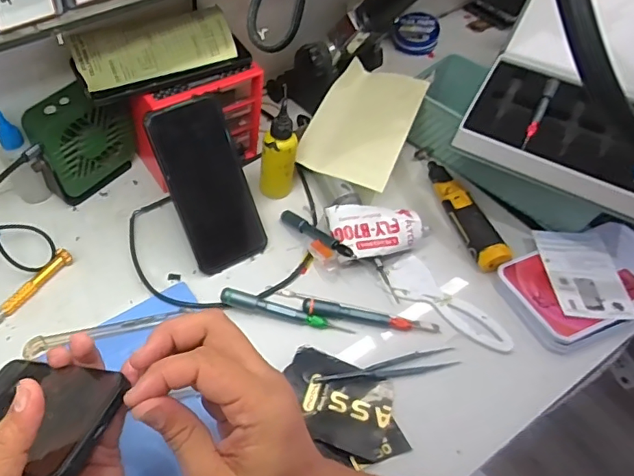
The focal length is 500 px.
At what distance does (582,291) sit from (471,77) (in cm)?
27.6

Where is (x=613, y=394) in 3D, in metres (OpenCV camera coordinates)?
(0.676, 0.366, 1.320)

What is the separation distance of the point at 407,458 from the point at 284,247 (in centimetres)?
22.0

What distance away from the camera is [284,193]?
55.6 centimetres

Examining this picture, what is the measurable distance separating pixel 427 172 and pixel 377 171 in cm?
9.5

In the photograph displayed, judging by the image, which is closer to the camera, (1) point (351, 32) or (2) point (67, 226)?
(2) point (67, 226)

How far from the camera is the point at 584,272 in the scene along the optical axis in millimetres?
535

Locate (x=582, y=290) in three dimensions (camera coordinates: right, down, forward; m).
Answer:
(0.243, 0.049, 0.525)

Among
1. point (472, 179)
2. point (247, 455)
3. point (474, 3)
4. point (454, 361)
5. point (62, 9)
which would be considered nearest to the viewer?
point (247, 455)

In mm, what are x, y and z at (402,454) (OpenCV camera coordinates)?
(65, 172, 419)

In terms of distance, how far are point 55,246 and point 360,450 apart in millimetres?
342

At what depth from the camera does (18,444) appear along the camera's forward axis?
9.34 inches

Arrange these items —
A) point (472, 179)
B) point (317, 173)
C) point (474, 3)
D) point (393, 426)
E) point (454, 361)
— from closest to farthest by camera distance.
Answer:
1. point (393, 426)
2. point (454, 361)
3. point (317, 173)
4. point (472, 179)
5. point (474, 3)

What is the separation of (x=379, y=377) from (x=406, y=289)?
0.328 ft

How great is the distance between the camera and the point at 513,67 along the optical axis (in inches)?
24.24

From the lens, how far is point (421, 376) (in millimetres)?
458

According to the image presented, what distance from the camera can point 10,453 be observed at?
234mm

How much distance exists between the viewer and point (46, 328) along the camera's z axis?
42.8cm

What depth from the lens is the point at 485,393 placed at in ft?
1.534

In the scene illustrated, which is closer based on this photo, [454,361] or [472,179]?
[454,361]

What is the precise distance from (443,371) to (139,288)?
0.939 feet

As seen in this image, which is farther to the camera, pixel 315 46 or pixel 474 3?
pixel 474 3

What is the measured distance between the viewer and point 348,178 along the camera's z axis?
1.786ft
